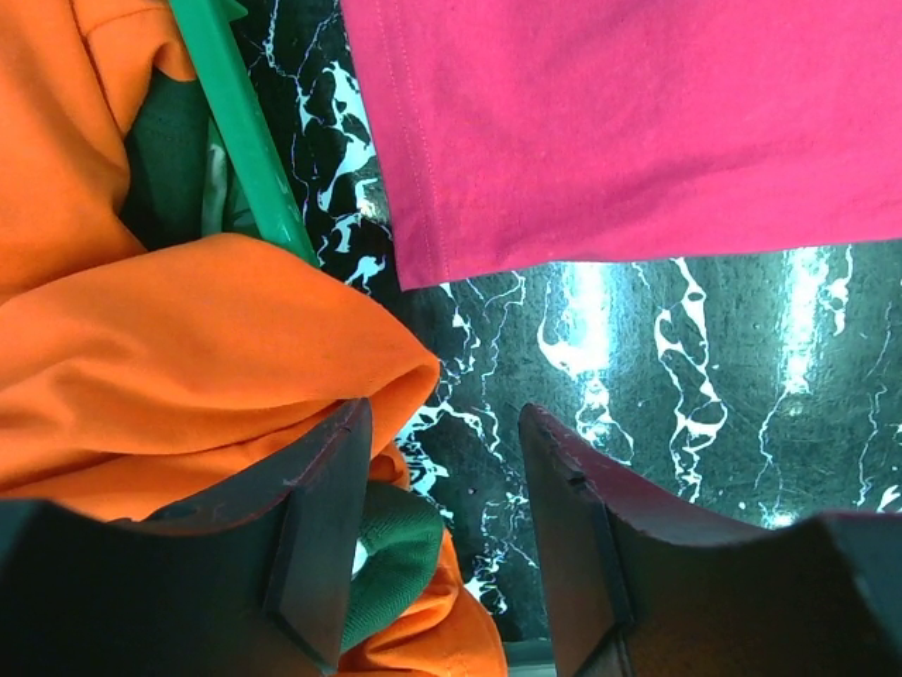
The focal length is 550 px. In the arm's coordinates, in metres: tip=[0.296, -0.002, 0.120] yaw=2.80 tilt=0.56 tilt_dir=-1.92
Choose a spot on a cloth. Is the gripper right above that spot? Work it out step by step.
Cloth: pixel (584, 130)
Where the gripper would land: (447, 314)
Offset right in the picture ≈ 0.055 m
Offset up in the picture ≈ 0.081 m
Picture right, in the arm's axes = (cos(yaw), sin(yaw)) = (cos(2.80), sin(2.80)) = (-0.942, 0.335)
Picture up, in the arm's axes = (-sin(yaw), cos(yaw)) = (-0.335, -0.942)
Move = offset right × picture right + offset up × picture up = 0.055 × (-0.942, 0.335) + 0.081 × (-0.335, -0.942) = (-0.079, -0.058) m
Goal = tip + move = (0.296, -0.002) + (-0.079, -0.058) = (0.217, -0.060) m
Distance to move = √((-0.079)² + (-0.058)²) = 0.098 m
Lined up (within 0.02 m)? 0.098 ≥ 0.02, so no
